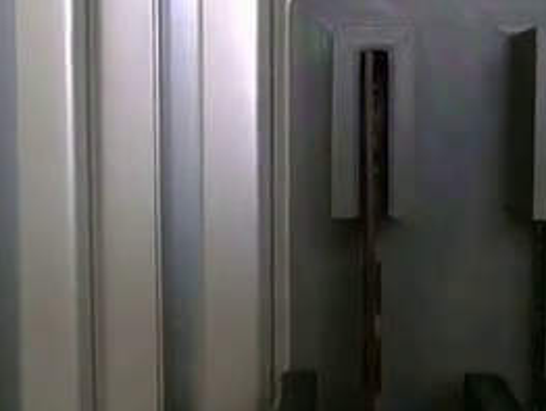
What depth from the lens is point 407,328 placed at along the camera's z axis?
0.169 meters

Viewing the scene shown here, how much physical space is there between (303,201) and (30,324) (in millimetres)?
67

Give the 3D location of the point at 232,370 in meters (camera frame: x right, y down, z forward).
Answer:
(-0.009, 0.036, 0.182)

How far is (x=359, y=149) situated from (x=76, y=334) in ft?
0.253

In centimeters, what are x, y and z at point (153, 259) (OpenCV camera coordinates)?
(-2.6, 1.2, 18.1)

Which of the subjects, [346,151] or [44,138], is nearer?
[346,151]

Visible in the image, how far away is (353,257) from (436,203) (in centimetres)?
2.0

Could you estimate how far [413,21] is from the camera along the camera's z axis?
0.529 feet

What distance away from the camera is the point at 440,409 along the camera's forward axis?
17.0 centimetres

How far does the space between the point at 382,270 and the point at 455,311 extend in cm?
1.7

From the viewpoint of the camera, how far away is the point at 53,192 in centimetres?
18.1

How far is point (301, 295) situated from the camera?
17.1 cm

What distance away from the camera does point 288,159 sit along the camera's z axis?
0.570 feet

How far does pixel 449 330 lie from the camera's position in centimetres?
16.8

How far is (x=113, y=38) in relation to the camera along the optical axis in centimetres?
17.7

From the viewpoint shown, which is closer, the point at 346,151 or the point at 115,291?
the point at 346,151

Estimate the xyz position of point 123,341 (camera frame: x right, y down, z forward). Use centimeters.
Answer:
(-3.2, 2.9, 18.3)

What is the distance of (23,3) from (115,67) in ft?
0.078

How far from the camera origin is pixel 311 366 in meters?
0.173

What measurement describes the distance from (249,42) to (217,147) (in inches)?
0.91
